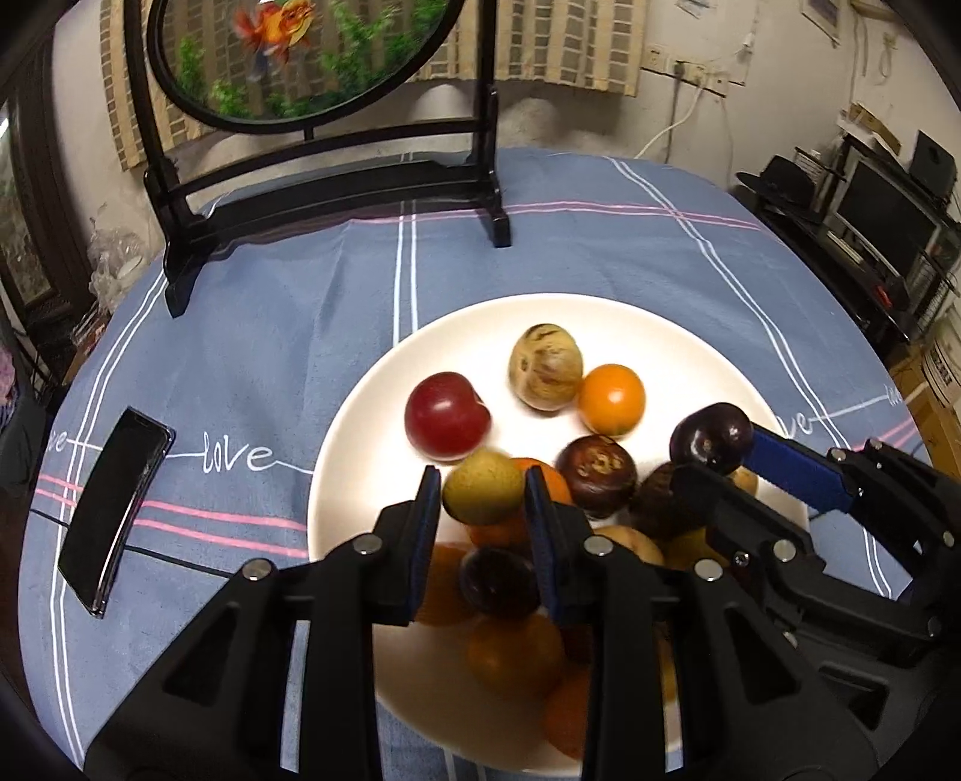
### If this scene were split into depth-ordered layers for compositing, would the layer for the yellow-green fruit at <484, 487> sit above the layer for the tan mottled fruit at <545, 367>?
yes

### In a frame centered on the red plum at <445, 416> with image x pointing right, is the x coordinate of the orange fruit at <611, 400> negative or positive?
positive

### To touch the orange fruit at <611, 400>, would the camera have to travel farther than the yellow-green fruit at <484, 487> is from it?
yes

